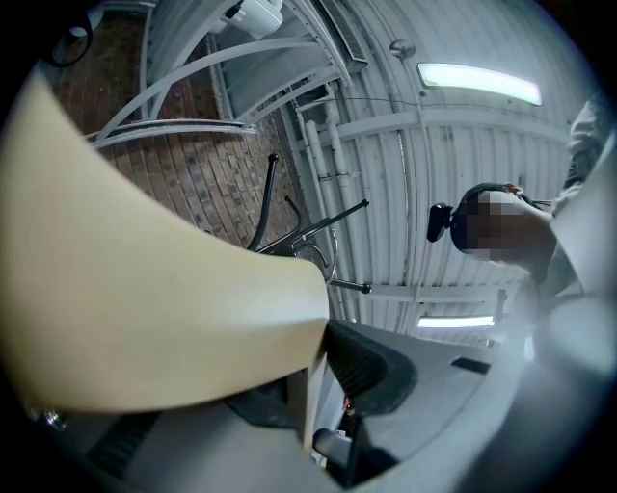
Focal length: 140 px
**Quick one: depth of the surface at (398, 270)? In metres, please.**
Roughly 1.759 m.

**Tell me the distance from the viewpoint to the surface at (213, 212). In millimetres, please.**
627 mm.

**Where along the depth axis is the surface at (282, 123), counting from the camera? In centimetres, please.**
108.4 cm, roughly.

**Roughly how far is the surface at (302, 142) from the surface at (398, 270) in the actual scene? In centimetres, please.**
They're about 191.4 cm apart.

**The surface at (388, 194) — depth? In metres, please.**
Looks like 1.392 m.

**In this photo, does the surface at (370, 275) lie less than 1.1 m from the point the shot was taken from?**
No.

